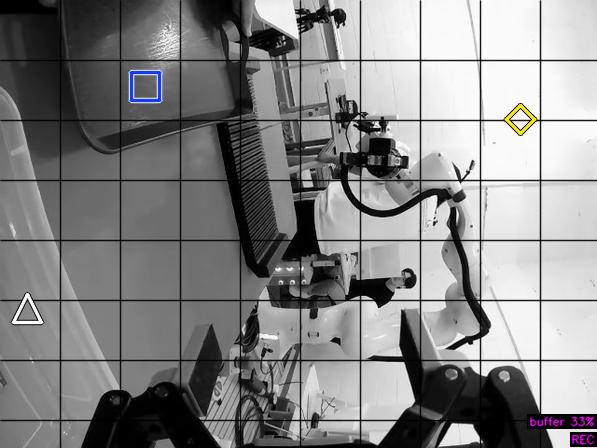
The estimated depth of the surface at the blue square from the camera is 0.377 metres.
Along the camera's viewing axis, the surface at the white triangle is 0.211 metres out.
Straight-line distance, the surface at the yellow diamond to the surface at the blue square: 4.681 metres.
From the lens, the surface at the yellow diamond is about 3.629 metres away.
